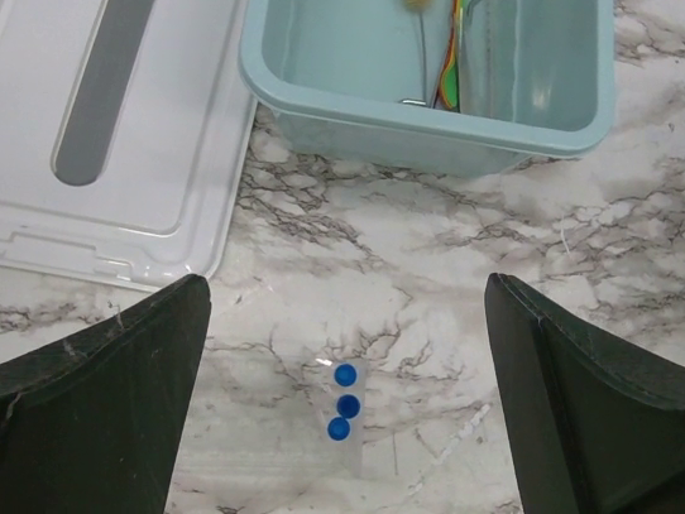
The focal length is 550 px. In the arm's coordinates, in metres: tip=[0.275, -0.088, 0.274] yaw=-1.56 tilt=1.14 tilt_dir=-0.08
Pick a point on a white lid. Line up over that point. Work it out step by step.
White lid: pixel (42, 191)
Going straight down, the gripper lands at: (298, 335)
Error right in the picture ≈ -0.177 m
Error up in the picture ≈ 0.095 m
Picture right, in the arm's axes = (cos(yaw), sin(yaw)) = (cos(-1.56), sin(-1.56)) = (0.011, -1.000)
Picture up, in the arm's axes = (-sin(yaw), cos(yaw)) = (1.000, 0.011)
Move = error right × picture right + error up × picture up = -0.177 × (0.011, -1.000) + 0.095 × (1.000, 0.011) = (0.093, 0.178) m
Target = tip + move = (0.275, -0.088) + (0.093, 0.178) = (0.368, 0.090) m
Length of the move = √(0.093² + 0.178²) = 0.201 m
Lined up before the move (within 0.02 m)? 0.201 ≥ 0.02, so no
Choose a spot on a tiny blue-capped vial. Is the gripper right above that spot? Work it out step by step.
Tiny blue-capped vial: pixel (339, 426)
Going straight down, the gripper lands at: (298, 335)
Error right in the picture ≈ 0.021 m
Error up in the picture ≈ -0.054 m
Picture right, in the arm's axes = (cos(yaw), sin(yaw)) = (cos(-1.56), sin(-1.56)) = (0.011, -1.000)
Picture up, in the arm's axes = (-sin(yaw), cos(yaw)) = (1.000, 0.011)
Move = error right × picture right + error up × picture up = 0.021 × (0.011, -1.000) + (-0.054) × (1.000, 0.011) = (-0.054, -0.022) m
Target = tip + move = (0.275, -0.088) + (-0.054, -0.022) = (0.221, -0.110) m
Length of the move = √((-0.054)² + (-0.022)²) = 0.058 m
Lined up (within 0.02 m)? 0.058 ≥ 0.02, so no
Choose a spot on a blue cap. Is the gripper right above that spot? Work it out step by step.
Blue cap: pixel (346, 371)
Going straight down, the gripper lands at: (298, 335)
Error right in the picture ≈ 0.025 m
Error up in the picture ≈ -0.024 m
Picture right, in the arm's axes = (cos(yaw), sin(yaw)) = (cos(-1.56), sin(-1.56)) = (0.011, -1.000)
Picture up, in the arm's axes = (-sin(yaw), cos(yaw)) = (1.000, 0.011)
Move = error right × picture right + error up × picture up = 0.025 × (0.011, -1.000) + (-0.024) × (1.000, 0.011) = (-0.024, -0.025) m
Target = tip + move = (0.275, -0.088) + (-0.024, -0.025) = (0.251, -0.113) m
Length of the move = √((-0.024)² + (-0.025)²) = 0.035 m
Lined up (within 0.02 m)? 0.035 ≥ 0.02, so no
